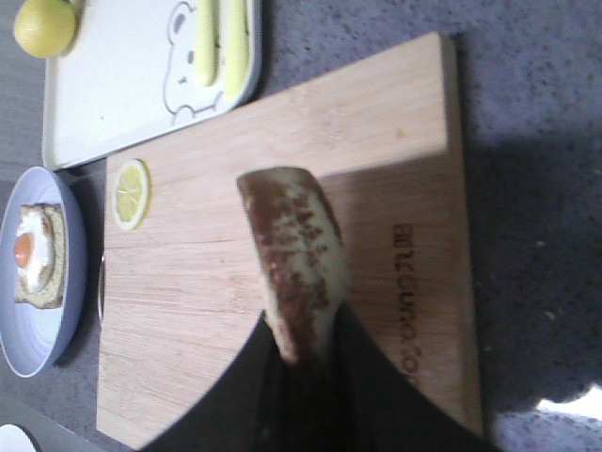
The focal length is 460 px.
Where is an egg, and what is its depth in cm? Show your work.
Location: (34, 250)
Edge pixels: (34, 206), (34, 292)
Size in pixels = 292 - 206 = 86 px
Actual size ≈ 9.2 cm
Depth = focal length · actual size / size in pixels = 460 · 9.2 / 86 = 49.2 cm
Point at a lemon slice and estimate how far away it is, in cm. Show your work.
Location: (130, 192)
Edge pixels: (131, 160), (131, 229)
Size in pixels = 229 - 160 = 69 px
Actual size ≈ 5.7 cm
Depth = focal length · actual size / size in pixels = 460 · 5.7 / 69 = 38.0 cm
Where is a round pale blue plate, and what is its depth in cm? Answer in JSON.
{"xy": [36, 334], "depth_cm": 53.6}
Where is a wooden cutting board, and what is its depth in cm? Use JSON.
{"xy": [372, 126], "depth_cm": 22.9}
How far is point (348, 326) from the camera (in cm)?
9.9
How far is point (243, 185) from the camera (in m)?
0.110
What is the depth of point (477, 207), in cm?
20.6
